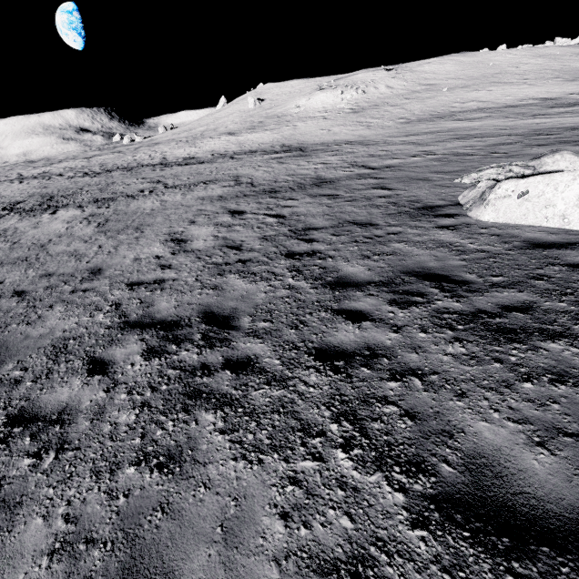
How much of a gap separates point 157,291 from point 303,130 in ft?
127

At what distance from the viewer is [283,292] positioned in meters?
5.89

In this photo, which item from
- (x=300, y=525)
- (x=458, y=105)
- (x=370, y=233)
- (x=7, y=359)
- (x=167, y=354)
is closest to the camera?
(x=300, y=525)

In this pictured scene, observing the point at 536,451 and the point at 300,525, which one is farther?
the point at 536,451

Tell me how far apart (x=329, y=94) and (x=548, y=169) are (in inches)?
1895

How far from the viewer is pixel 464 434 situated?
8.68ft

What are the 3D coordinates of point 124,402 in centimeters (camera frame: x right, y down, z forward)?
(-214, 147, 377)

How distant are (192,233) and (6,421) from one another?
25.8 feet

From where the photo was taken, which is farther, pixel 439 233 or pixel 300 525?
pixel 439 233

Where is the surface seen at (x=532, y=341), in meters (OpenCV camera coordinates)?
(2.97, 0.64, 3.56)

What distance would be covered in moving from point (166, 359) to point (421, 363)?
143 inches

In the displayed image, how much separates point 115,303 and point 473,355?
6971 mm

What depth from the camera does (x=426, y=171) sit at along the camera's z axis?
1396cm

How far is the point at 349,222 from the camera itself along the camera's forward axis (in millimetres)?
9369

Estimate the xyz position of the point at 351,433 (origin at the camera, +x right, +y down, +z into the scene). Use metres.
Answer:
(0.61, 1.41, 2.84)

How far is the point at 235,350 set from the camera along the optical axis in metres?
4.37

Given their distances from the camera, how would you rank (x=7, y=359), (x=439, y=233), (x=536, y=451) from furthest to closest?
(x=439, y=233)
(x=7, y=359)
(x=536, y=451)

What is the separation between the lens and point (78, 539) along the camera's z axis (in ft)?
7.89

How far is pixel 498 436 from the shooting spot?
258cm

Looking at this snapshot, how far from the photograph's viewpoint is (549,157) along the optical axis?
11.3m

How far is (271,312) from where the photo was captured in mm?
5230

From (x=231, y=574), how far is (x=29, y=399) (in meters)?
3.93

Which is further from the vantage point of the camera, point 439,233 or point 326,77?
point 326,77
